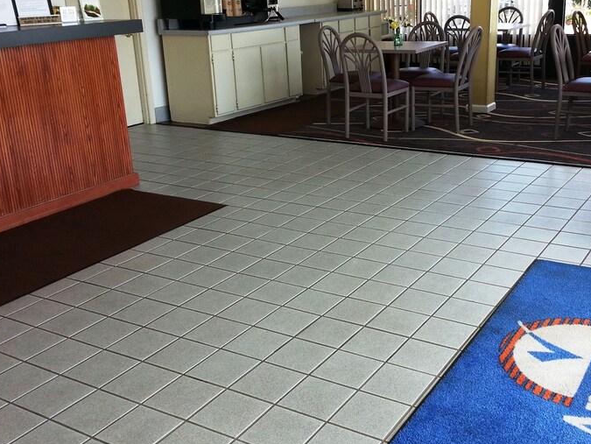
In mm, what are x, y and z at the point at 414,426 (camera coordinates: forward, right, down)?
(2306, 385, 659)

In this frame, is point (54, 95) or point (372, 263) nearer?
point (372, 263)

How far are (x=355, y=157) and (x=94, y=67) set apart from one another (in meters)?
2.11

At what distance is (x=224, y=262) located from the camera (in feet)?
12.4

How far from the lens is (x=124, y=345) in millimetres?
2986

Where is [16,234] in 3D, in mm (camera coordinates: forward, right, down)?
(4384, -1659, 72)

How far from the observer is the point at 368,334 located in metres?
2.92

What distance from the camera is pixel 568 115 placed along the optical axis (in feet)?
20.0

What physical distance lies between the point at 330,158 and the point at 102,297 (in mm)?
2744

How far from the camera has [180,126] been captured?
7.43m

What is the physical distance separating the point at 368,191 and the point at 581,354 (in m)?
2.40

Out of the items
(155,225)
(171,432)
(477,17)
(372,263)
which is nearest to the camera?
(171,432)

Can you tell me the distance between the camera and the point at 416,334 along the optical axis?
114 inches

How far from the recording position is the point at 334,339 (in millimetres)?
2903

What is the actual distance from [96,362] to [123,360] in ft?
0.33

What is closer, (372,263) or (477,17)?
(372,263)

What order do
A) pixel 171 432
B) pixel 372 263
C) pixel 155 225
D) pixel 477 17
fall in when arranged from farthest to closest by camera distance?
pixel 477 17 > pixel 155 225 > pixel 372 263 > pixel 171 432

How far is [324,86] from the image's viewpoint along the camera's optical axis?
352 inches

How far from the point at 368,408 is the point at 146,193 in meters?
3.09

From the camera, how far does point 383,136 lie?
630cm

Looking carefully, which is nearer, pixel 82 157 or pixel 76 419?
pixel 76 419

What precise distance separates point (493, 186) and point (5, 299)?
3.10 meters

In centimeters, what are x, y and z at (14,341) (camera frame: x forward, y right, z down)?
(309, -117, 50)
